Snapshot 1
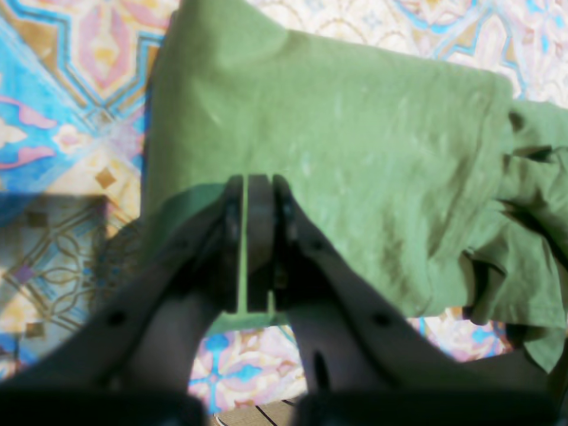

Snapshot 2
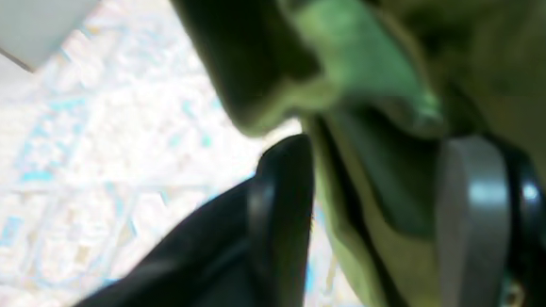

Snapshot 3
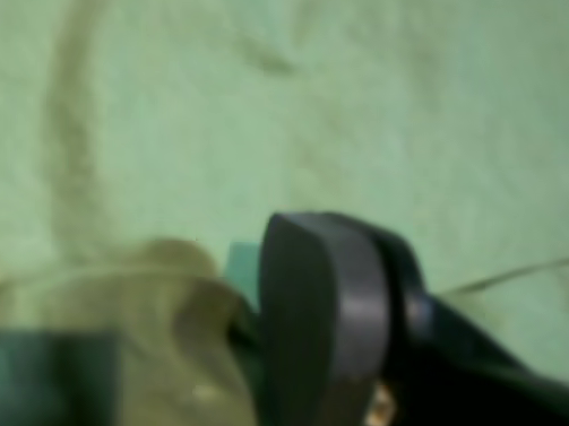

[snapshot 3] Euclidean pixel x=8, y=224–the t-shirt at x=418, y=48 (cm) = 11.5
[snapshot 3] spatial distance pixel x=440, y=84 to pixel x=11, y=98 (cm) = 11.0
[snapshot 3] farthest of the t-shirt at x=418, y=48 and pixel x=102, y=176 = t-shirt at x=418, y=48
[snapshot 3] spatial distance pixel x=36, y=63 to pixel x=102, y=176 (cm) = 2.9
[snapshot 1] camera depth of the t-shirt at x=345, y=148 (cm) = 16.4
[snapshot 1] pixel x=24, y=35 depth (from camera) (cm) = 12.4
